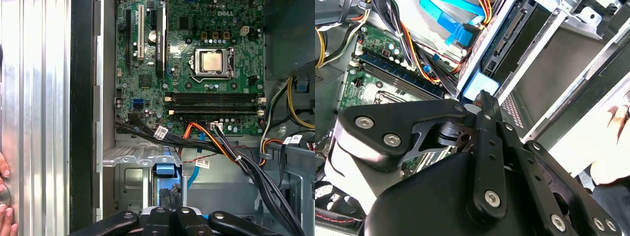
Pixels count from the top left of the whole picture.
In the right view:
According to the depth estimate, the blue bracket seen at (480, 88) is 17 centimetres from the camera.
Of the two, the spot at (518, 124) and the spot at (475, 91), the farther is the spot at (518, 124).
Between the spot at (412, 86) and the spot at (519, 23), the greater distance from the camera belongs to the spot at (412, 86).
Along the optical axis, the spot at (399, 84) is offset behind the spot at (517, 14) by 16 centimetres.
